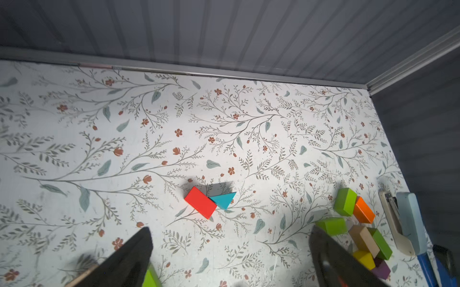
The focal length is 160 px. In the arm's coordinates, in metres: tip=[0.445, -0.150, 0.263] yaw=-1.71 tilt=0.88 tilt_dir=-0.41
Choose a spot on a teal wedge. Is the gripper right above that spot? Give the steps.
Teal wedge: pixel (223, 200)
Going straight down, the gripper lands at: (191, 218)
Offset right in the picture ~ 0.056 m
Offset up in the picture ~ 0.030 m
Picture right, in the arm's axes = (cos(yaw), sin(yaw)) = (cos(-1.71), sin(-1.71)) = (-0.139, -0.990)
Picture up, in the arm's axes = (-sin(yaw), cos(yaw)) = (0.990, -0.139)
Move = offset right * picture right + offset up * picture up = 0.056 * (-0.139, -0.990) + 0.030 * (0.990, -0.139) = (0.022, -0.060) m
Goal = tip + move = (0.445, -0.150) + (0.022, -0.060) = (0.467, -0.210) m
Distance to move = sqrt(0.022**2 + (-0.060)**2) = 0.064 m
Lined up (within 0.02 m)? 0.064 >= 0.02, so no
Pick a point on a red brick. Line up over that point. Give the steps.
Red brick: pixel (200, 202)
Going straight down, the gripper lands at: (191, 218)
Offset right in the picture ~ 0.012 m
Offset up in the picture ~ 0.025 m
Picture right, in the arm's axes = (cos(yaw), sin(yaw)) = (cos(-1.71), sin(-1.71)) = (-0.139, -0.990)
Picture up, in the arm's axes = (-sin(yaw), cos(yaw)) = (0.990, -0.139)
Move = offset right * picture right + offset up * picture up = 0.012 * (-0.139, -0.990) + 0.025 * (0.990, -0.139) = (0.023, -0.015) m
Goal = tip + move = (0.445, -0.150) + (0.023, -0.015) = (0.468, -0.165) m
Distance to move = sqrt(0.023**2 + (-0.015)**2) = 0.027 m
Already lined up (within 0.02 m)? 0.027 >= 0.02, so no
